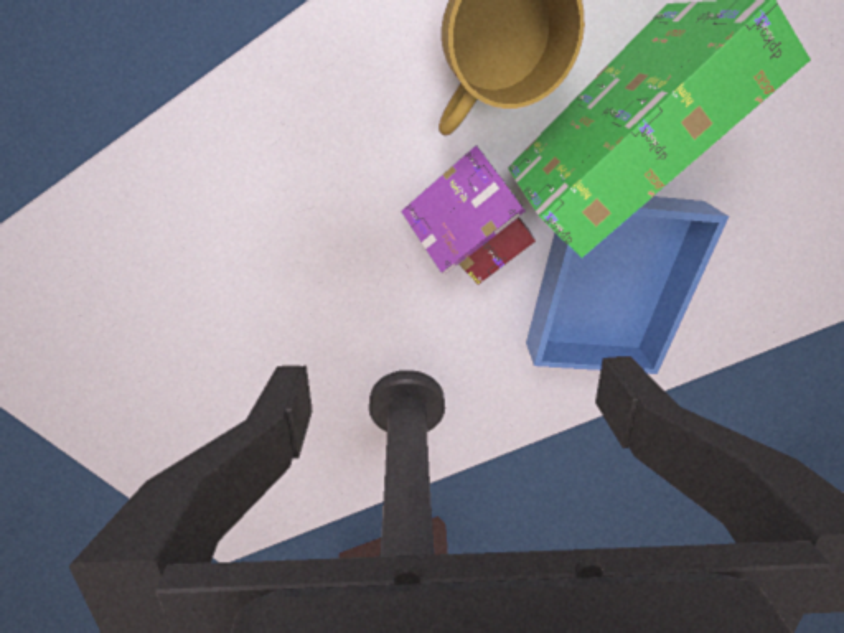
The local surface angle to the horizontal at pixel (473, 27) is 0°.
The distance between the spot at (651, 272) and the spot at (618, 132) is 8.8 inches.
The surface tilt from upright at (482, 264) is 90°.
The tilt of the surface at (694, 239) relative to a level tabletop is 89°.
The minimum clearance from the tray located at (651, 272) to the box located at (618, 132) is 0.4 inches.
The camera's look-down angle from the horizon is 58°.
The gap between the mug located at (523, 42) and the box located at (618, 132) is 1.6 inches.
